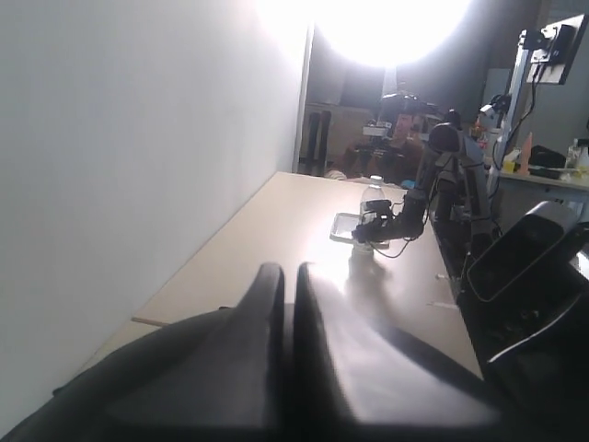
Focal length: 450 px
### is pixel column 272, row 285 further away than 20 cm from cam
No.

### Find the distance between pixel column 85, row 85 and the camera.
54.8 cm.

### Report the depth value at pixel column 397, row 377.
6.7 cm.

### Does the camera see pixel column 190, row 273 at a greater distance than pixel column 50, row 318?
Yes.

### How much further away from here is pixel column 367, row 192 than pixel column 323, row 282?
104.9 cm.

